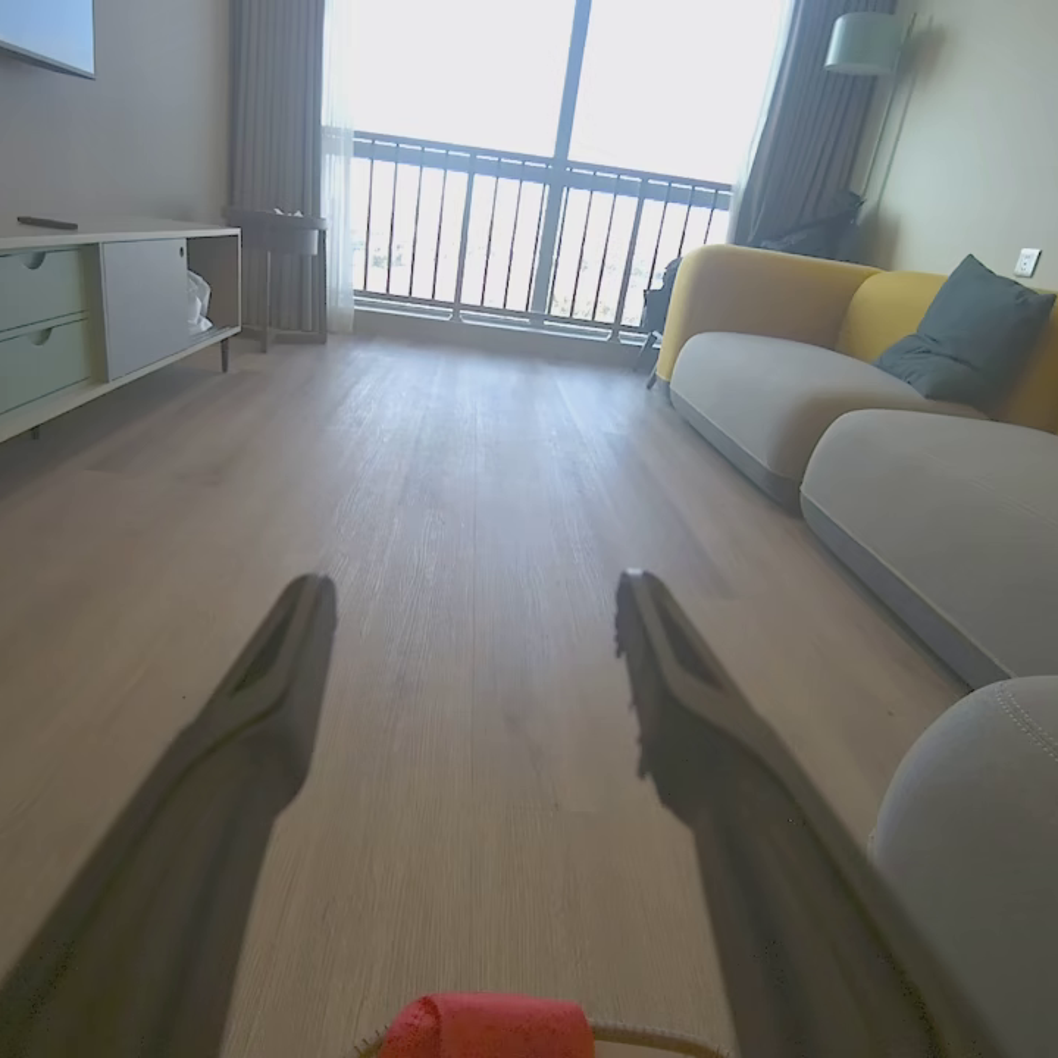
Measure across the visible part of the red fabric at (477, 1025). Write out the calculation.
Real size ≈ 12.9 cm
Opposite edges: (390, 1025), (588, 1025)
Apparent size = 588 - 390 = 198 px
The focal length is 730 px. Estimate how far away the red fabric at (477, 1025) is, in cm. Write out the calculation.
Depth = focal length × real size / apparent size = 730 × 12.9 / 198 = 47.6 cm
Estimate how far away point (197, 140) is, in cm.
283.2
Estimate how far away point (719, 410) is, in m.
2.303
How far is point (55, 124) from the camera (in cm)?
191.3
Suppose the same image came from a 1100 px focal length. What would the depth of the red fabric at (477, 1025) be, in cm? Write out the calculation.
Depth = focal length × real size / apparent size = 1100 × 12.9 / 198 = 71.7 cm
